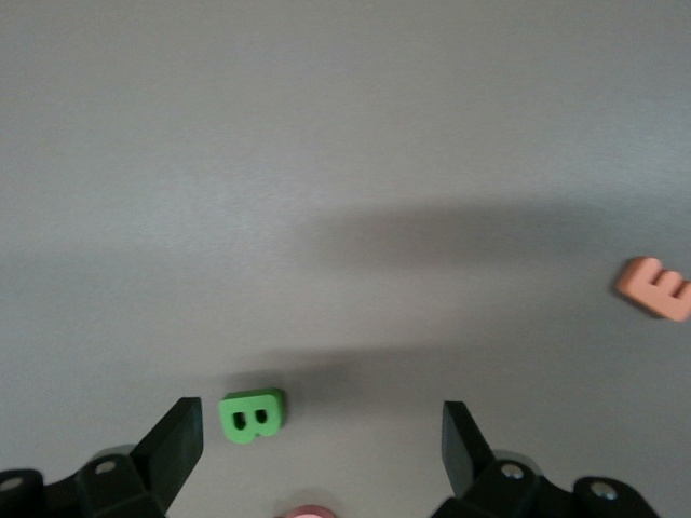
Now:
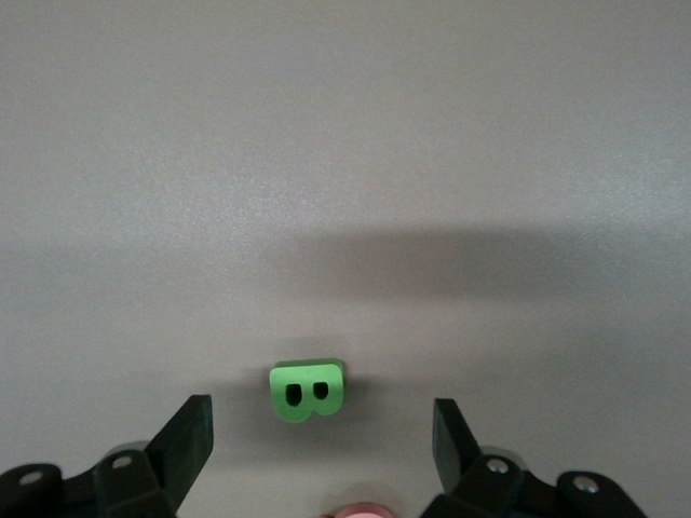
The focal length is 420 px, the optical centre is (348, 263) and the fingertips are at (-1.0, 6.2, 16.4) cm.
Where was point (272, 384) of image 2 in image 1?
[222, 412]
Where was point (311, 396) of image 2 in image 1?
[253, 421]
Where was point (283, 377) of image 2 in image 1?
[230, 406]
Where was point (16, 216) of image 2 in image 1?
out of view
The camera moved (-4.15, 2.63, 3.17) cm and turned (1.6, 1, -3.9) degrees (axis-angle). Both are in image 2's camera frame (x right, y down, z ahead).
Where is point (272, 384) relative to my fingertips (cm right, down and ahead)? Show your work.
Same point in image 1: (222, 412)
Lens distortion: small
Without the rotation = (222, 412) rotated by (-1.6, -1, 3.9) degrees = (202, 417)
Shift in x = 202 - 272 = -70 px
Pixels from centre = 202 - 348 = -146 px
Depth = (focal length * move right - pixels from centre * move ahead) / shift = (420 * (-4.15) - (-146) * 3.17) / (-70) = (-1743 - (-462.82)) / (-70) = -1280.18 / (-70) = 18.3 cm
Right of the camera = (x - centre x) * depth / focal length = (272 - 348) * 18.3 / 420 = -3.3 cm
Down from the camera = (y - centre y) * depth / focal length = (384 - 263) * 18.3 / 420 = 5.3 cm
Offset = (right, down, depth) - fingertips = (-3.3, 5.3, 18.3) - (-1.0, 6.2, 16.4) = (-2.3, -0.9, 1.9) cm
Is that point where the fingertips would close? no
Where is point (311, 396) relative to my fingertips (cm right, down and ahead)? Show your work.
Same point in image 1: (253, 421)
Lens distortion: small
Without the rotation = (253, 421) rotated by (-1.6, -1, 3.9) degrees = (233, 428)
Shift in x = 233 - 311 = -78 px
Pixels from centre = 233 - 348 = -115 px
Depth = (focal length * move right - pixels from centre * move ahead) / shift = (420 * (-4.15) - (-115) * 3.17) / (-78) = (-1743 - (-364.55)) / (-78) = -1378.45 / (-78) = 17.7 cm
Right of the camera = (x - centre x) * depth / focal length = (311 - 348) * 17.7 / 420 = -1.6 cm
Down from the camera = (y - centre y) * depth / focal length = (396 - 263) * 17.7 / 420 = 5.6 cm
Offset = (right, down, depth) - fingertips = (-1.6, 5.6, 17.7) - (-1.0, 6.2, 16.4) = (-0.6, -0.6, 1.3) cm
Is that point where the fingertips would close? maybe
